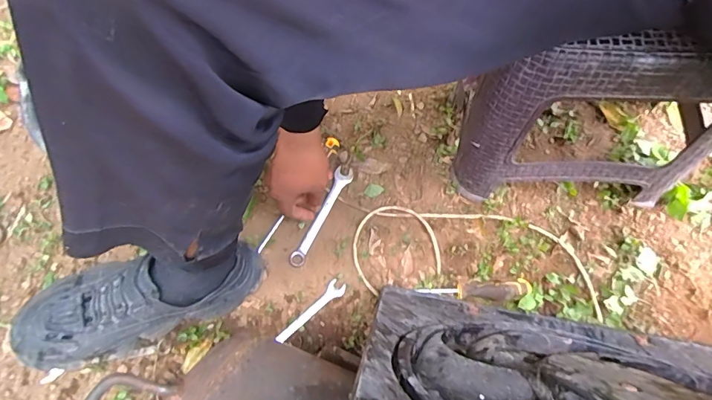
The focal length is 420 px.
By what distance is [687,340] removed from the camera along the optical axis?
55.2cm

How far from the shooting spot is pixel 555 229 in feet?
2.04

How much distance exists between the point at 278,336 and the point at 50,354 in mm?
265

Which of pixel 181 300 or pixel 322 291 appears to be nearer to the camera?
pixel 181 300

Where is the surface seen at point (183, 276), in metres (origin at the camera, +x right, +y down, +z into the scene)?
(-0.202, 0.089, 0.487)

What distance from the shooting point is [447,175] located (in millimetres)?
665

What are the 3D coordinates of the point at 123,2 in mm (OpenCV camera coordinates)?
(-104, -88, 187)

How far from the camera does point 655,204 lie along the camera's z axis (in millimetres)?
621

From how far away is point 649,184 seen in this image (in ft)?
1.88

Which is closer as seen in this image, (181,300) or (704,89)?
(704,89)

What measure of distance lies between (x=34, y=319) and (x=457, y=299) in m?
0.52

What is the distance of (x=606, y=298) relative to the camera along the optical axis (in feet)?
1.90

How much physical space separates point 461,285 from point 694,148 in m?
0.32

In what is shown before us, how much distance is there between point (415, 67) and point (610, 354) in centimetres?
43.7

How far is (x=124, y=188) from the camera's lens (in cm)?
33.5

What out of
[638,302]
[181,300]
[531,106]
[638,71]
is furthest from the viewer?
[638,302]

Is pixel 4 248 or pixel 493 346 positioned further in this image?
pixel 4 248

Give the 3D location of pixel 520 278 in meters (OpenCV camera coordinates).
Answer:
(0.233, 0.111, 0.590)

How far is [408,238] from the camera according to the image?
64.0 cm

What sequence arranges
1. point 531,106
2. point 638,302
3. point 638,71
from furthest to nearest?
1. point 638,302
2. point 531,106
3. point 638,71

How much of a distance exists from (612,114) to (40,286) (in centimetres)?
91.7

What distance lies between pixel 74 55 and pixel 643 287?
0.69m

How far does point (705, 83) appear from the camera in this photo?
15.61 inches
